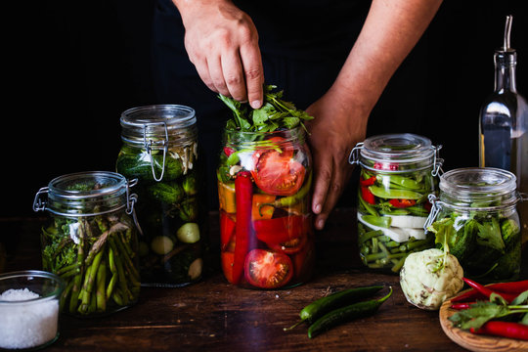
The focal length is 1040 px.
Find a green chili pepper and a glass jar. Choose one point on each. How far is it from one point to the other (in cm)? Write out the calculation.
Green chili pepper: pixel (333, 302), depth ~ 110.8 cm
Glass jar: pixel (165, 191), depth ~ 114.3 cm
Gap across the image ~ 21.8 cm
Depth gap = 114.3 - 110.8 = 3.5 cm
Straight-line distance = sqrt(gap across the image**2 + depth gap**2) = sqrt(21.8**2 + 3.5**2) = 22.1 cm
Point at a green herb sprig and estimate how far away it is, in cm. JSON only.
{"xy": [265, 113], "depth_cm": 114.5}
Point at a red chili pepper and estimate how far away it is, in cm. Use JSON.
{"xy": [242, 222], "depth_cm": 114.5}
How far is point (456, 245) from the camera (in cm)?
112.8
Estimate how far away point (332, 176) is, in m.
1.250
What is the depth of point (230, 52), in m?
1.139
